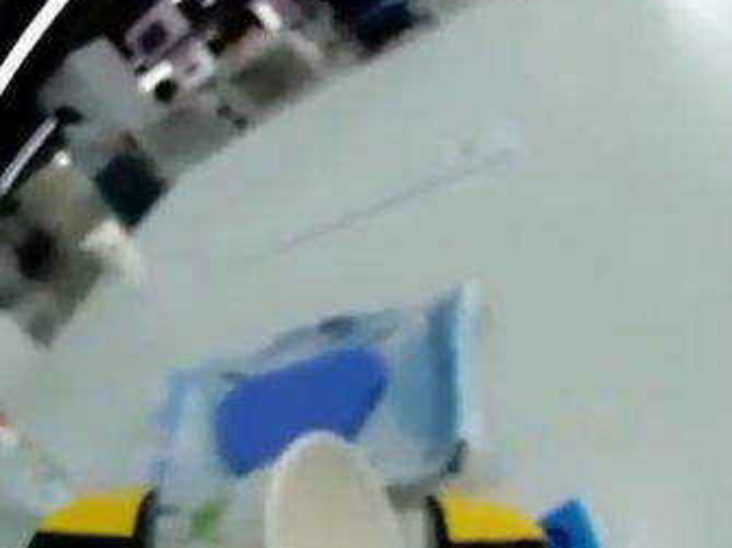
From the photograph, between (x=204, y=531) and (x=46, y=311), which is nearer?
(x=204, y=531)

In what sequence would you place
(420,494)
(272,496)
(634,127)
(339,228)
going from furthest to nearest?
(339,228), (634,127), (420,494), (272,496)

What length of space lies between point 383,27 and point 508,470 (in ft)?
8.321

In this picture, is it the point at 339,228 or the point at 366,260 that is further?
the point at 339,228

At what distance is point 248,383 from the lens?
0.276 meters

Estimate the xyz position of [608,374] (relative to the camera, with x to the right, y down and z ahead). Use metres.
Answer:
(0.104, 0.040, 0.175)

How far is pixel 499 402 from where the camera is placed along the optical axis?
0.195 metres

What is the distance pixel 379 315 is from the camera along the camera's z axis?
0.272m

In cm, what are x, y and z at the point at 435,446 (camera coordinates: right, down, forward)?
(2.9, 6.7, 17.4)

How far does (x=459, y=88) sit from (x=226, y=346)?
389mm

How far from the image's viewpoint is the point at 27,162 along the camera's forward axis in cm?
404.1

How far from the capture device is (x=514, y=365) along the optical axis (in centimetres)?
20.6

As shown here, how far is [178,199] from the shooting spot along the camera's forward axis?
89.3cm

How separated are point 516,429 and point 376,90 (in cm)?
61.4

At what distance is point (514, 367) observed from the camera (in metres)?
0.205

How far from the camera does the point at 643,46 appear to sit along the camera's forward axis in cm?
35.8

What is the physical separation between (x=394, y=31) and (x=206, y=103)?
123.9 cm

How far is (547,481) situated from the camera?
156mm

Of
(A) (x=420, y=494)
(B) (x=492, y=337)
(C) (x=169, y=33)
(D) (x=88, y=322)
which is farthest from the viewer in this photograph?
(C) (x=169, y=33)

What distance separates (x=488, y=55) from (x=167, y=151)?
8.572 ft

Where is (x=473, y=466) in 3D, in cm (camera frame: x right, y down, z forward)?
(4.7, 7.8, 17.8)

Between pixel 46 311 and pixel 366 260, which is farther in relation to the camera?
pixel 46 311

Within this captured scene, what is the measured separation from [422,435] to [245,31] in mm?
2375
